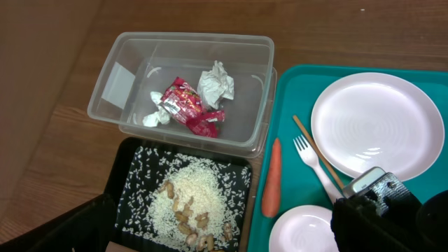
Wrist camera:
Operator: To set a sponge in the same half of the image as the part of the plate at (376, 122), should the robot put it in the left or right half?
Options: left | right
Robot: right
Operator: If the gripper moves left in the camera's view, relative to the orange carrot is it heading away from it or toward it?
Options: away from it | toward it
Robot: away from it
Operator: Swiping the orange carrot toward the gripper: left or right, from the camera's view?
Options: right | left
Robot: left
